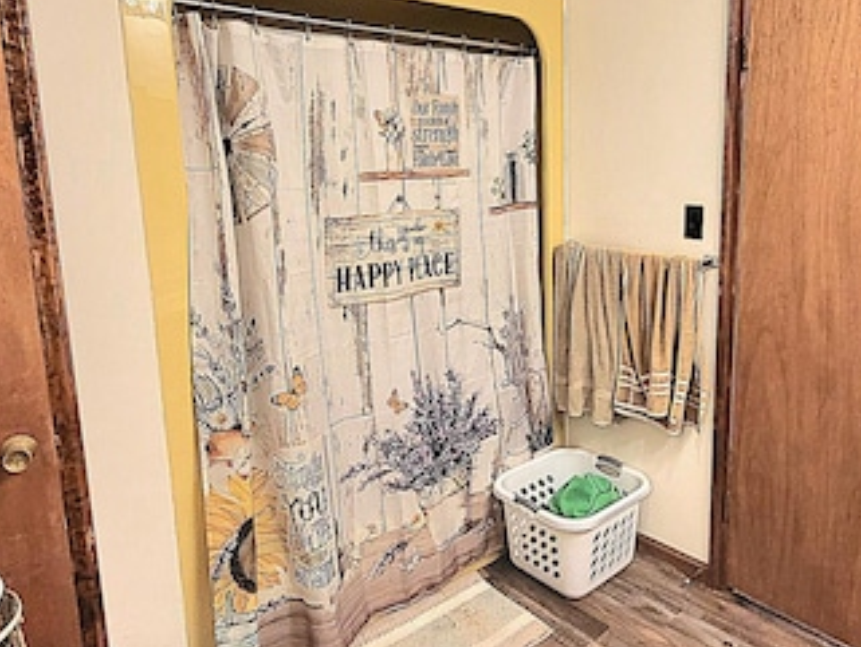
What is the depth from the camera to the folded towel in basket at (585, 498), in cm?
237.1
